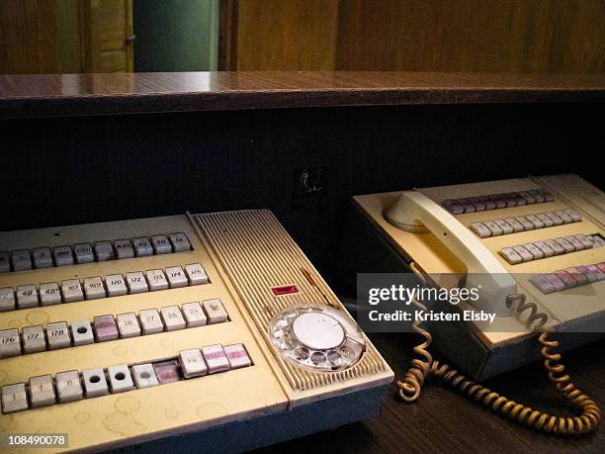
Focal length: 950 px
Query: Tell me: the button row located at (525,223) or the coiled telephone cord, which is nearer the camera?
Result: The coiled telephone cord.
Query: Tell me how far into the scene the dial center knob sits, measured from the camera.
Result: 0.822 metres.
Query: What's the as-the-crow-flies distance from the coiled telephone cord located at (502,401) to the button row located at (525,223)?
Result: 0.226 metres.
Query: Compute the depth of pixel (221,320) in camera coordinates.
Result: 0.814 metres.
Query: distance camera pixel (24,352)
Result: 0.758 metres.
